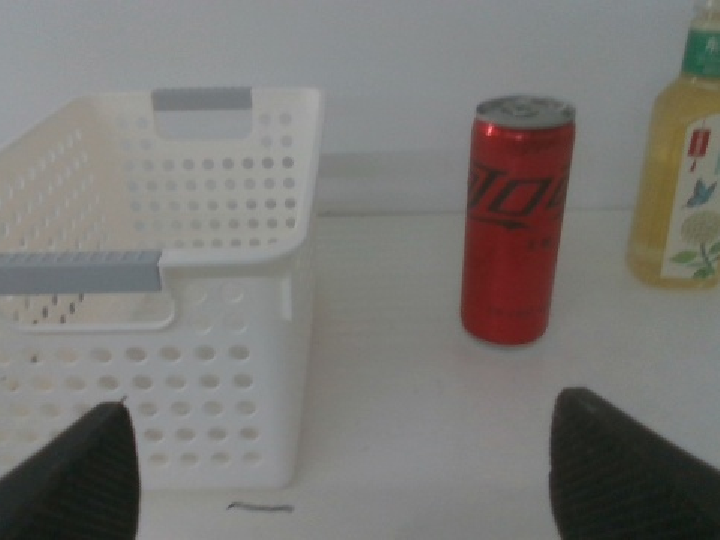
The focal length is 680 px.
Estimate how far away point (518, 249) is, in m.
0.39
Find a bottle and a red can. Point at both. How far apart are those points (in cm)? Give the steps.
Bottle: at (707, 120), depth ≈ 41.6 cm
Red can: at (524, 126), depth ≈ 35.3 cm
Offset across the image ≈ 13.0 cm
Depth offset = 41.6 - 35.3 = 6.3 cm
Total distance = sqrt(offset across the image^2 + depth offset^2) = sqrt(13.0^2 + 6.3^2) = 14.4 cm
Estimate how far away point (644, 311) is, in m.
0.47
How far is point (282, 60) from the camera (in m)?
0.57
